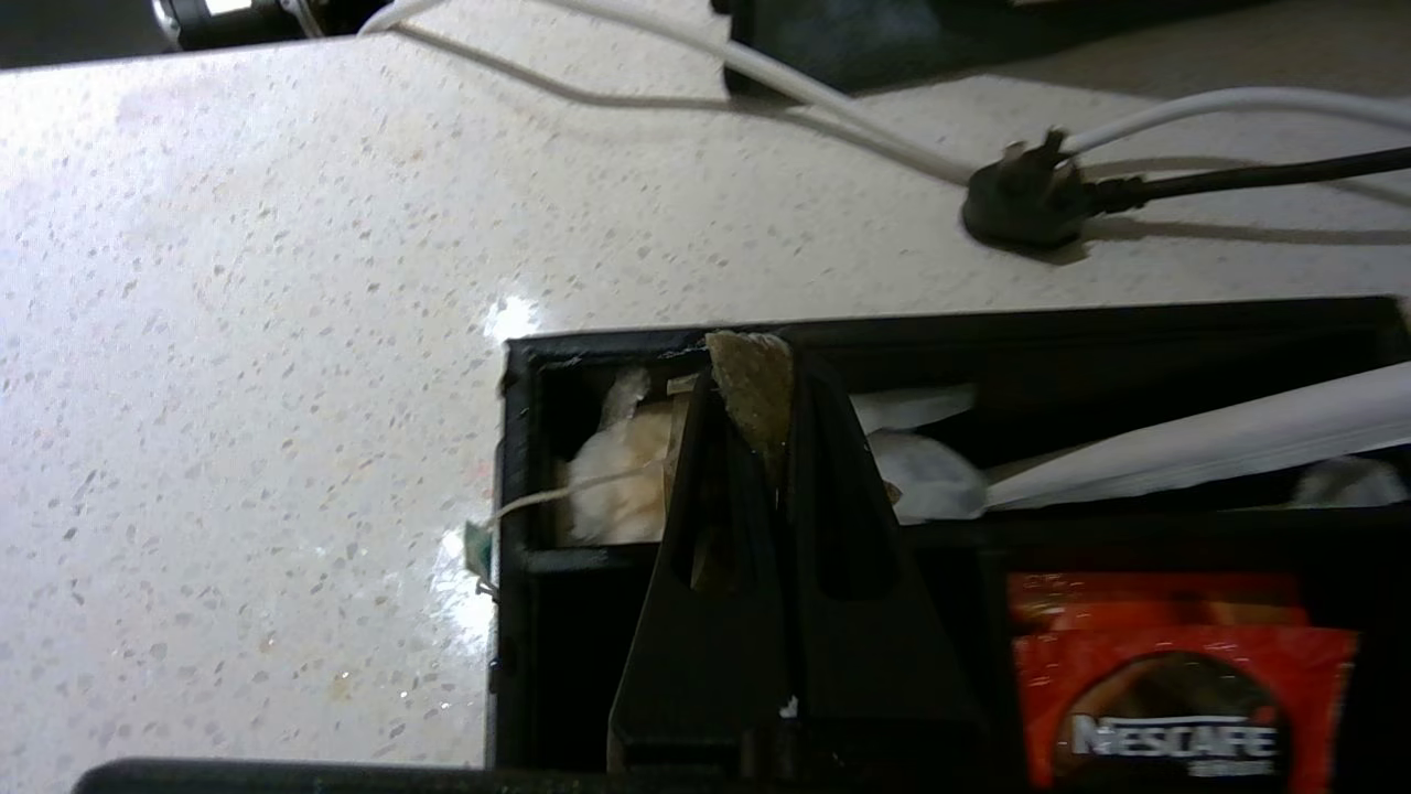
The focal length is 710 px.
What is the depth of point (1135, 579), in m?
0.133
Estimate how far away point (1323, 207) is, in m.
0.251
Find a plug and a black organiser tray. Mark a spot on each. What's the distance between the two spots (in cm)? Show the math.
Plug: at (1026, 211), depth ≈ 23.5 cm
Black organiser tray: at (1089, 373), depth ≈ 13.1 cm
Offset across the image ≈ 6.9 cm
Depth offset = 23.5 − 13.1 = 10.4 cm
Total distance = √(offset across the image² + depth offset²) = √(6.9² + 10.4²) = 12.5 cm
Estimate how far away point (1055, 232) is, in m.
0.236
